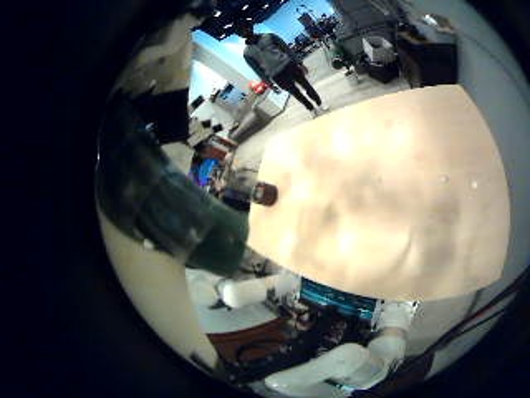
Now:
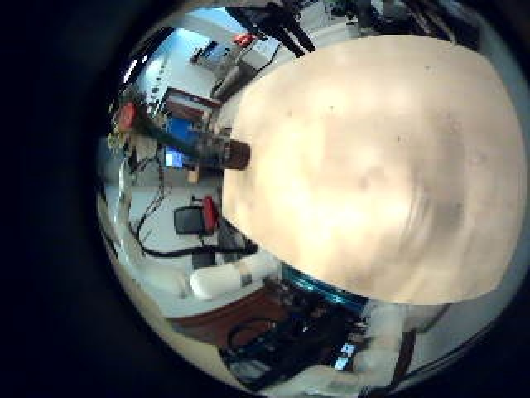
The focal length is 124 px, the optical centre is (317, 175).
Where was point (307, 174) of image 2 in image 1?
[324, 208]
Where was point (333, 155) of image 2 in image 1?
[342, 194]
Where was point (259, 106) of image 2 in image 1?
[283, 157]
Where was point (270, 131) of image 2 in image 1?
[295, 177]
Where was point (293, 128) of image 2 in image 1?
[313, 176]
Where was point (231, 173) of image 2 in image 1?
[257, 207]
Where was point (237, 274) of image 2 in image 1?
[264, 288]
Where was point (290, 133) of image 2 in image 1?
[311, 179]
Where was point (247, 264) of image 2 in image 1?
[272, 280]
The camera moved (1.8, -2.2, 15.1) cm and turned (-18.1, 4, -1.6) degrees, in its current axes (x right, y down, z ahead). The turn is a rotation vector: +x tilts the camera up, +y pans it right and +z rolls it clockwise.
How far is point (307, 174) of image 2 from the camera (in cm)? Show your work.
Same point in image 1: (324, 208)
Lens distortion: small
With the camera's turn undone = (324, 208) rotated by (18.1, -4, 1.6) degrees = (315, 168)
Shift in x = 315 - 307 = 8 px, too small to triangulate
Depth ≈ 31.6 cm
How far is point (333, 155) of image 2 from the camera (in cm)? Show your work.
Same point in image 1: (342, 194)
Lens distortion: small
With the camera's turn undone = (342, 194) rotated by (18.1, -4, 1.6) degrees = (333, 155)
Shift in x = 333 - 333 = 0 px, too small to triangulate
Depth ≈ 28.5 cm
